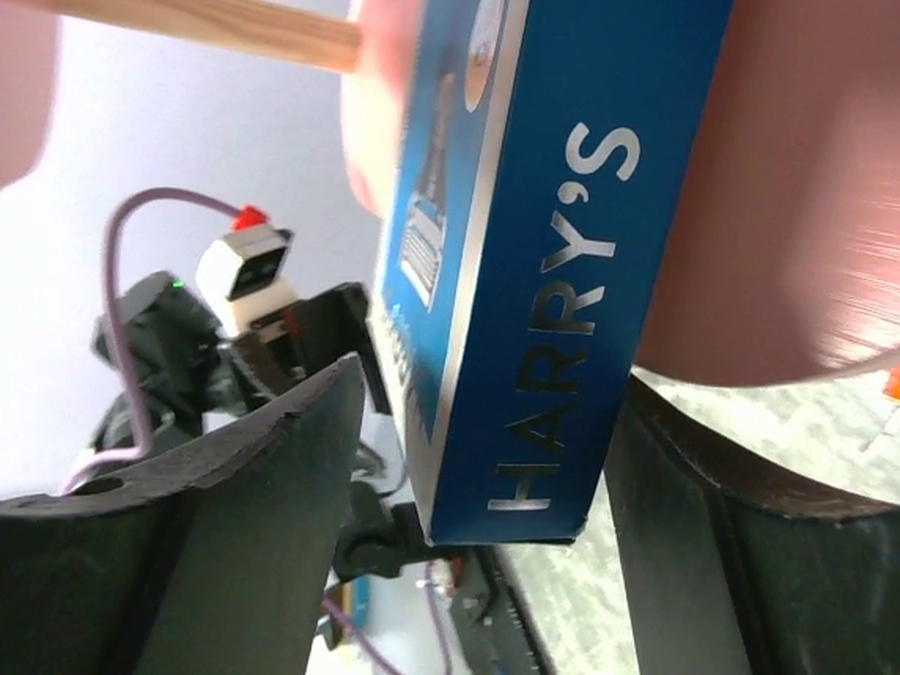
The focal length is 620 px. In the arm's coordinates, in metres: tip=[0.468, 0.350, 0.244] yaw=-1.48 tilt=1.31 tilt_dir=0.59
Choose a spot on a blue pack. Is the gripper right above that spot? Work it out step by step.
Blue pack: at (567, 221)
Where the gripper would land: (897, 375)
Gap right in the picture: about 0.054 m, after correcting for the viewing angle (in raw pixels, the point is left of the landing spot)
Gap up in the picture: about 0.023 m
Picture right, in the arm's axes = (cos(yaw), sin(yaw)) = (cos(-1.48), sin(-1.48)) = (0.091, -0.996)
Picture up, in the arm's axes = (-sin(yaw), cos(yaw)) = (0.996, 0.091)
Move = gap right * picture right + gap up * picture up = 0.054 * (0.091, -0.996) + 0.023 * (0.996, 0.091) = (0.028, -0.052) m
Target = tip + move = (0.468, 0.350) + (0.028, -0.052) = (0.496, 0.298) m
Distance to move = sqrt(0.028^2 + (-0.052)^2) = 0.059 m
Lined up (within 0.02 m)? 0.059 >= 0.02, so no
